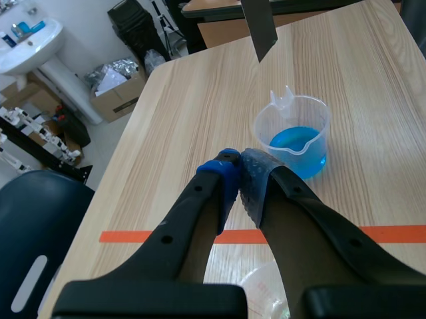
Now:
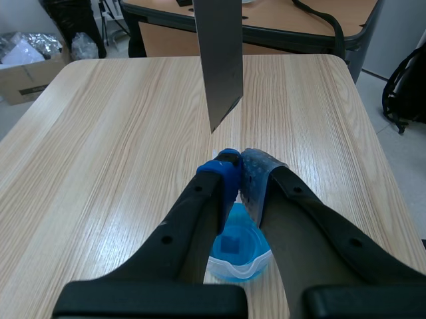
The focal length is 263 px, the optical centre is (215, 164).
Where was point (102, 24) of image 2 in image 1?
[165, 38]
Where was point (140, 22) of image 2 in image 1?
[198, 24]
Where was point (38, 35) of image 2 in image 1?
[119, 61]
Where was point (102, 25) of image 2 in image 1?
[165, 39]
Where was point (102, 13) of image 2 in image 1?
[163, 28]
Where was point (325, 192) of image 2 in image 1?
[372, 111]
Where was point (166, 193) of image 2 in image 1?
[242, 137]
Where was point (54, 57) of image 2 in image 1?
[133, 76]
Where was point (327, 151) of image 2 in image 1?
[372, 80]
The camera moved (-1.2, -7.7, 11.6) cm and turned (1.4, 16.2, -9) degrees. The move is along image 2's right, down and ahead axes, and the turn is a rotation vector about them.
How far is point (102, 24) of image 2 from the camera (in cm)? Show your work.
Match in image 1: (165, 38)
Lens distortion: small
Corrected for the turn = (165, 38) rotated by (-1.4, -16.2, 9) degrees = (105, 22)
Shift in x = 105 - 102 = 3 px, too small to triangulate
Depth by eye ≈ 213.2 cm
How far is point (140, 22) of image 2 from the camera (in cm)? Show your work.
Match in image 1: (198, 24)
Lens distortion: small
Corrected for the turn = (198, 24) rotated by (-1.4, -16.2, 9) degrees = (144, 19)
Shift in x = 144 - 140 = 4 px, too small to triangulate
Depth by eye ≈ 85.8 cm
